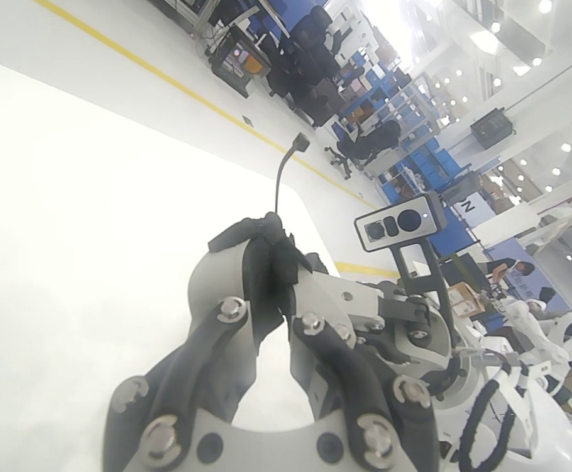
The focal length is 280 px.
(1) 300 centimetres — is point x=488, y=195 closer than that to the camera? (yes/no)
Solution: No.
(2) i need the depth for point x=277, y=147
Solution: About 316.8 centimetres.
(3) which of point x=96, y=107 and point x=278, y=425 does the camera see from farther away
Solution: Point x=96, y=107.
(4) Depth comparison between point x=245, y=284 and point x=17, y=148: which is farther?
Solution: Point x=17, y=148.
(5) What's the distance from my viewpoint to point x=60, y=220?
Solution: About 32.1 centimetres.
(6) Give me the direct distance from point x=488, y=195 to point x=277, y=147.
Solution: About 616.5 centimetres.
